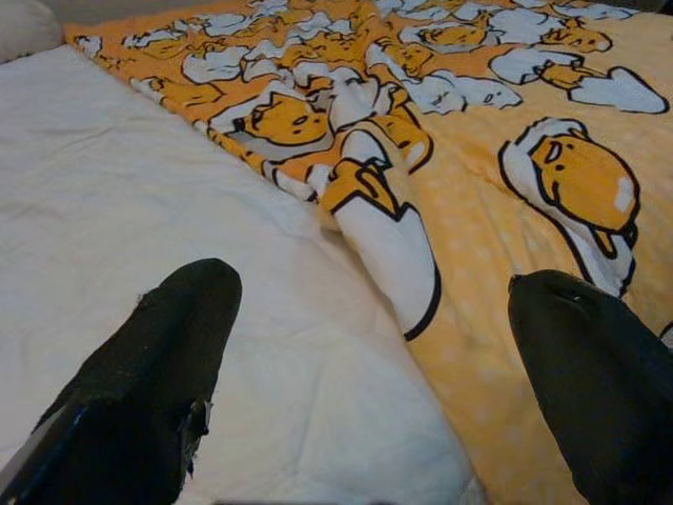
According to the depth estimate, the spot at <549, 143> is eighteen inches from the camera.
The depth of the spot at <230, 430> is eleven inches.
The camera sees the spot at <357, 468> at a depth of eleven inches.
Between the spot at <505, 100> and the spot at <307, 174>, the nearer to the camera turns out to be the spot at <307, 174>.
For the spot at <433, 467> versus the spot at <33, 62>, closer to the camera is the spot at <433, 467>.
